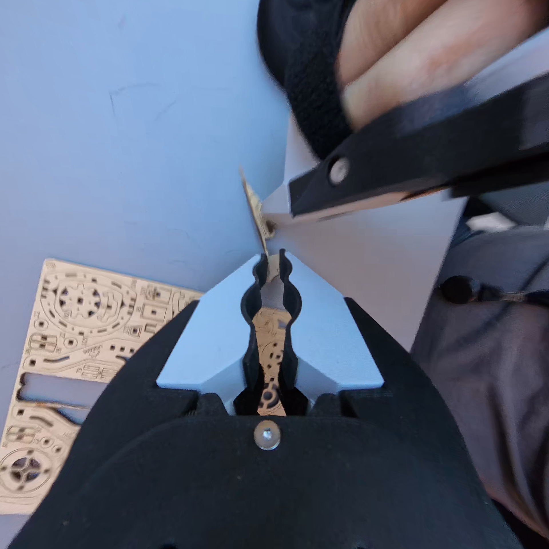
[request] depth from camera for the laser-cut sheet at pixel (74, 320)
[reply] Approx. 15.0 cm
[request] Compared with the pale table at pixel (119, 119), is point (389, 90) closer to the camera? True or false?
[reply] True
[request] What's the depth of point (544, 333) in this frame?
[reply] Approx. 20.7 cm
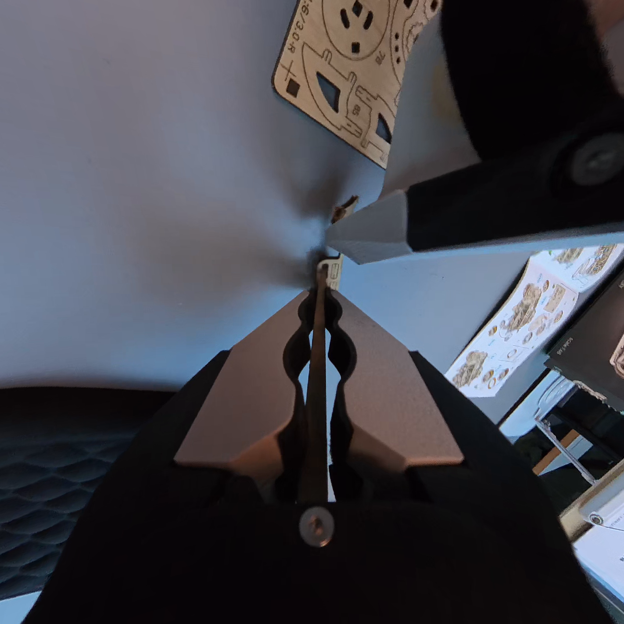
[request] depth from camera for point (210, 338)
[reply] Approx. 14.6 cm
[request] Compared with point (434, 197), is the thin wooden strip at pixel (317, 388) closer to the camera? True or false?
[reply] False
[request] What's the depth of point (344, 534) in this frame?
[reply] Approx. 4.8 cm
